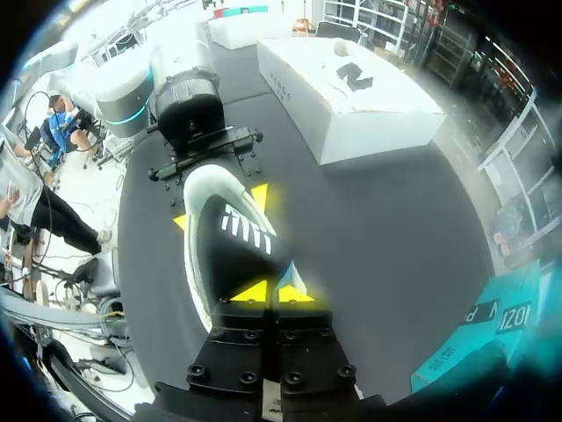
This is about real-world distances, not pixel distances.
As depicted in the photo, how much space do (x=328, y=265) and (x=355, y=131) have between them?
0.179 metres

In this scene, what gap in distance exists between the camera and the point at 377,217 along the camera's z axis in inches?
9.24

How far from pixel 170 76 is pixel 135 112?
0.429 feet

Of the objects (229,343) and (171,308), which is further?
(171,308)

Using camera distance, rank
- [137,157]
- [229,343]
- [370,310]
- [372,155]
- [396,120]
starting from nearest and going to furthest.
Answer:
[229,343] → [370,310] → [396,120] → [372,155] → [137,157]

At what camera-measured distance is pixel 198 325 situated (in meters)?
0.187

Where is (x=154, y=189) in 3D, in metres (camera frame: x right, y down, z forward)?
(-0.210, -0.039, 0.271)

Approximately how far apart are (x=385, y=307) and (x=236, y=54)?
0.846 meters

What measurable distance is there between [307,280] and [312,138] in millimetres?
198

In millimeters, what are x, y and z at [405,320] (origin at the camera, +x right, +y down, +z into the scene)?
(177, 147, 173)

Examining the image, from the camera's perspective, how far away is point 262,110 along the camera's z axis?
1.089 feet

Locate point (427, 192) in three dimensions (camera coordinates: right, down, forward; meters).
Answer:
(0.271, -0.035, 0.248)

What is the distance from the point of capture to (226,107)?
345 mm

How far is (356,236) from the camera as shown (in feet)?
0.742

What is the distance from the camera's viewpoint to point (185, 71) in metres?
0.156

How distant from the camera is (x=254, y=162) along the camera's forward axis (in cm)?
20.8

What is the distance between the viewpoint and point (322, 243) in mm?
225

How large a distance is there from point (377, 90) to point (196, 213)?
38.1 cm

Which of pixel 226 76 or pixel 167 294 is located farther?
pixel 226 76

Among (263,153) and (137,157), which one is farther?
(137,157)

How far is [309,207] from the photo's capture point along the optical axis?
0.244 m

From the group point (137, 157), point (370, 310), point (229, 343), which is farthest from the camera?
point (137, 157)
